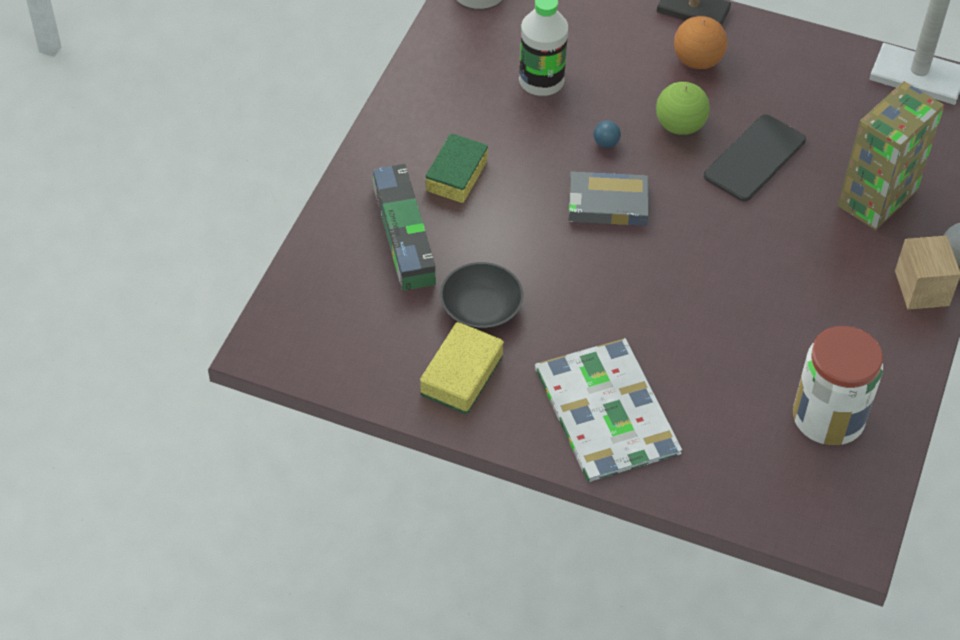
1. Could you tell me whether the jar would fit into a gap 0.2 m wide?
Yes.
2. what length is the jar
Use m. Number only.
0.15
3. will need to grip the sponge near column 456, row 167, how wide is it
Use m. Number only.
0.06
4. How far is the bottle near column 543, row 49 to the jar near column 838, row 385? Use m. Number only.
0.67
